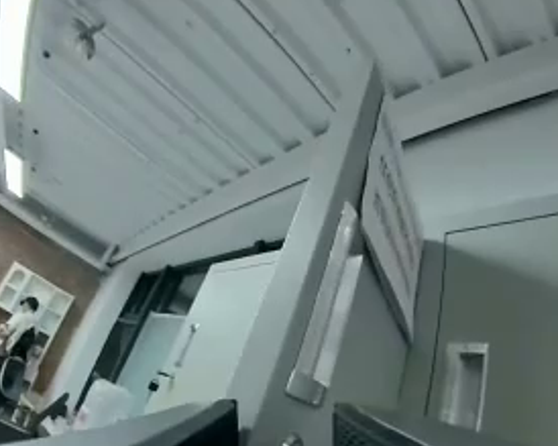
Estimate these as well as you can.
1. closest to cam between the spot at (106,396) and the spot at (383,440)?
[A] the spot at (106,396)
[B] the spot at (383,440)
[B] the spot at (383,440)
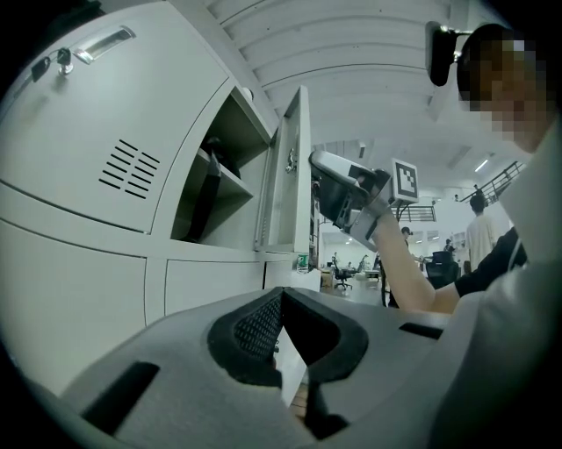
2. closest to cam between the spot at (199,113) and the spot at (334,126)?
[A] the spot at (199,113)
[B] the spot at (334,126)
[A] the spot at (199,113)
